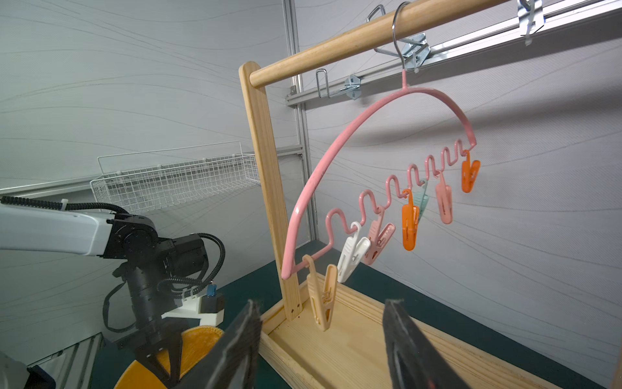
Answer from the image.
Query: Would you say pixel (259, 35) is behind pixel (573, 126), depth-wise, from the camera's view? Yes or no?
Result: yes
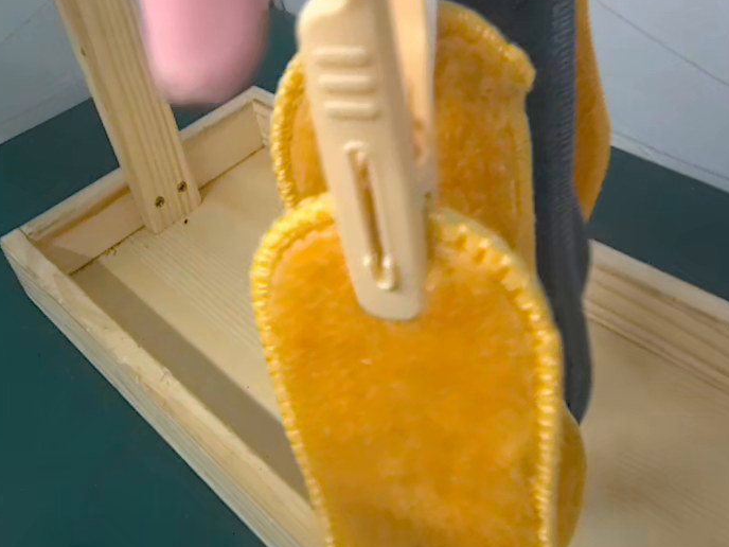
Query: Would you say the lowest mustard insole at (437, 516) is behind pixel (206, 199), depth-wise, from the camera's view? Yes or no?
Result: no
